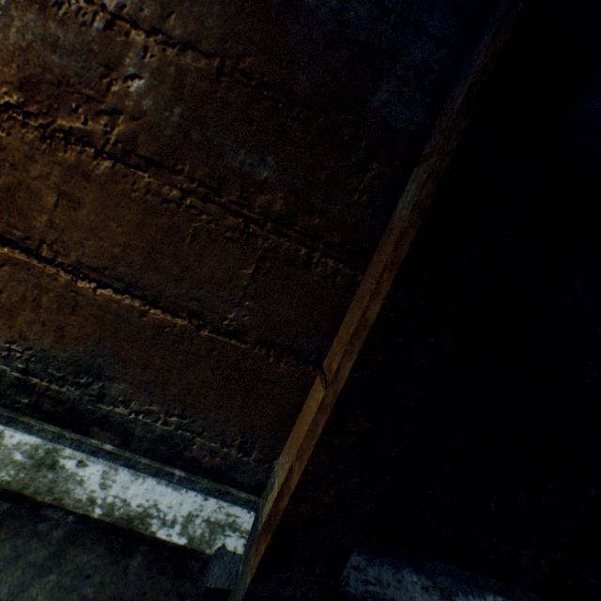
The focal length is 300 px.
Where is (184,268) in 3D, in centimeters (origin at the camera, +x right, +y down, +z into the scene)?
(-33, -9, 84)

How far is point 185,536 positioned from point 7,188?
3.48ft

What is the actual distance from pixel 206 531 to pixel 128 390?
1.53ft

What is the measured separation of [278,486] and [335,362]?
14.8 inches

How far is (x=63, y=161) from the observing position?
2.59 ft

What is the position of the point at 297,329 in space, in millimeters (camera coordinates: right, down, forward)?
(-10, 85, 889)

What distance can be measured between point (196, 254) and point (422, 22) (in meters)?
0.88

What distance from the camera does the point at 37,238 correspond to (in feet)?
2.64

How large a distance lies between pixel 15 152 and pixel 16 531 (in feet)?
3.12

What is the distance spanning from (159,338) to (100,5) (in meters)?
0.86

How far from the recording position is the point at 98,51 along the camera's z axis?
765 millimetres

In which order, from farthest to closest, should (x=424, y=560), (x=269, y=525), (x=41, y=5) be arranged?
(x=424, y=560), (x=41, y=5), (x=269, y=525)

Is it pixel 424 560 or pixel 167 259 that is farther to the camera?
pixel 424 560

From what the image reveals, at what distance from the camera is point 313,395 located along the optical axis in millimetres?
866

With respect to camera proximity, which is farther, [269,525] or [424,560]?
[424,560]

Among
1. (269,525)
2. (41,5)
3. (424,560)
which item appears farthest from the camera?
(424,560)

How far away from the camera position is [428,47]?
32.4 inches

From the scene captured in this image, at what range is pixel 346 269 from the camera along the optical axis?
879 mm

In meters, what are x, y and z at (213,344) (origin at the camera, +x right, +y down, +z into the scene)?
(-0.25, 0.13, 0.88)

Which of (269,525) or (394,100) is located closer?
(269,525)

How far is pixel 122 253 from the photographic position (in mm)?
827

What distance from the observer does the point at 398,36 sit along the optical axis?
81 centimetres

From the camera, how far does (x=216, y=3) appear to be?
771mm
